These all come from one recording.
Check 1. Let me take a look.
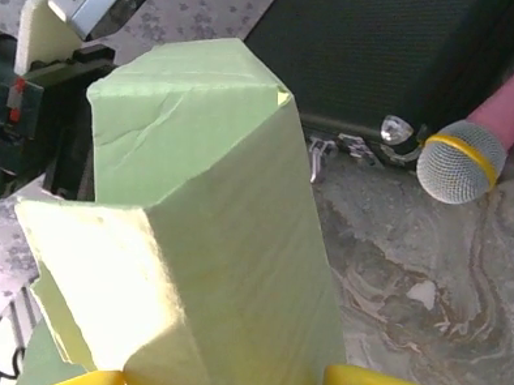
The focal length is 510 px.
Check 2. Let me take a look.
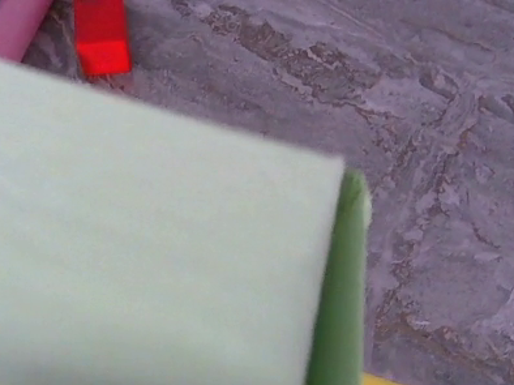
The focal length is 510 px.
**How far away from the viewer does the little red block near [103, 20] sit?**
About 29.8 cm

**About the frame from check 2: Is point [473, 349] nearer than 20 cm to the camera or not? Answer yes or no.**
No

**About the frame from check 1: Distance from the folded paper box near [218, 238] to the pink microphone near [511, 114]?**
About 33.8 cm

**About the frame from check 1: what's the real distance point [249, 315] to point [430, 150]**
About 30.8 cm

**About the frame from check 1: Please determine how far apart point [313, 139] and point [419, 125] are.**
About 11.8 cm

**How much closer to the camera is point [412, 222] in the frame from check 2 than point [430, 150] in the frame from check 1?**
5.2 cm

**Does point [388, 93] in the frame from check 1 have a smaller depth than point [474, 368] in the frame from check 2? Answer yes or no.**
No

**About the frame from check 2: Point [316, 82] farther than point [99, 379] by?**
About 25.8 cm

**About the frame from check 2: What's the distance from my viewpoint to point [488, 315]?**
About 28.6 cm

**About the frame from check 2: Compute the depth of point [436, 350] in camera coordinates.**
About 27.4 cm

